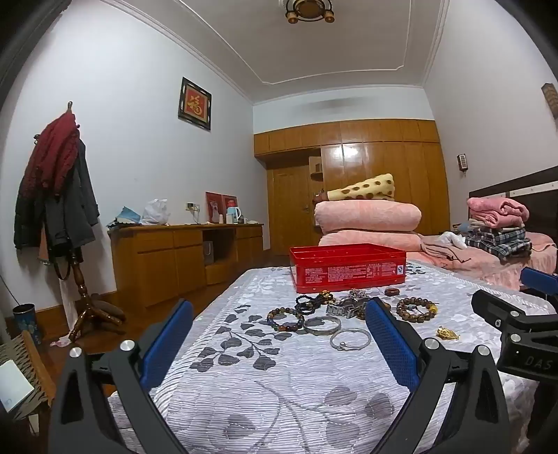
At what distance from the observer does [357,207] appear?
1160 mm

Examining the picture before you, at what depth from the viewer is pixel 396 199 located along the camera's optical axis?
3.169 metres

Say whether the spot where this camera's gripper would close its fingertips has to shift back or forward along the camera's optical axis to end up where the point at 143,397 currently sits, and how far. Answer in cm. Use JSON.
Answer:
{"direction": "back", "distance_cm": 9.1}

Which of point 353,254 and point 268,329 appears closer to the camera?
point 268,329

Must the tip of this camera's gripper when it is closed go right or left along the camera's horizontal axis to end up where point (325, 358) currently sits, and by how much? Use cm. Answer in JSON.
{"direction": "right", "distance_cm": 4.5}

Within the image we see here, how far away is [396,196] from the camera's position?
3163 millimetres

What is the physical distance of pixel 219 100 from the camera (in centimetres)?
284.9

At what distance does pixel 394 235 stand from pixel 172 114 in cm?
258.6

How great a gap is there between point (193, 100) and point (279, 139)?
1909 millimetres

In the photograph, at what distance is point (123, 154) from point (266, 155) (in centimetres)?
287.6

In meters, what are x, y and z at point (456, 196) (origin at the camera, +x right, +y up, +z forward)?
(2.824, 0.668, 2.504)

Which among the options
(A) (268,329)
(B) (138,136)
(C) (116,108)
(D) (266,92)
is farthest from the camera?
(D) (266,92)

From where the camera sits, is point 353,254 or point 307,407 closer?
point 307,407

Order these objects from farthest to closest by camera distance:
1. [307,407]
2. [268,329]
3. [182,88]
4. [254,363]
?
[182,88], [268,329], [254,363], [307,407]

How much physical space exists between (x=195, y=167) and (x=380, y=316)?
2809mm

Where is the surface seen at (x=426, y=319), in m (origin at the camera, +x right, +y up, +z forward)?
(0.195, -0.107, 0.219)

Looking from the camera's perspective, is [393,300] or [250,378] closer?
[250,378]

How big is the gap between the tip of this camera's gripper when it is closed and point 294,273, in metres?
0.331

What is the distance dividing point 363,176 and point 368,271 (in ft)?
11.056

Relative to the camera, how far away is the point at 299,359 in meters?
0.184

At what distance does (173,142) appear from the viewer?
209.9 centimetres

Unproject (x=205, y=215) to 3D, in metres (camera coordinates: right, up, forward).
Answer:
(-0.967, 0.297, 2.681)

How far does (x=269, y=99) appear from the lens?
3806mm

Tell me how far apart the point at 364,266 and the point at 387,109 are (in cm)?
408.6

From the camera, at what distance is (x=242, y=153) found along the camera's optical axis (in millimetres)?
3595

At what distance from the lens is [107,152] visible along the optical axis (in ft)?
4.348

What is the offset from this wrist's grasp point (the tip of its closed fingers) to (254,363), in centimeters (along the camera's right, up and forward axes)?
(-2.4, -8.4, 4.8)
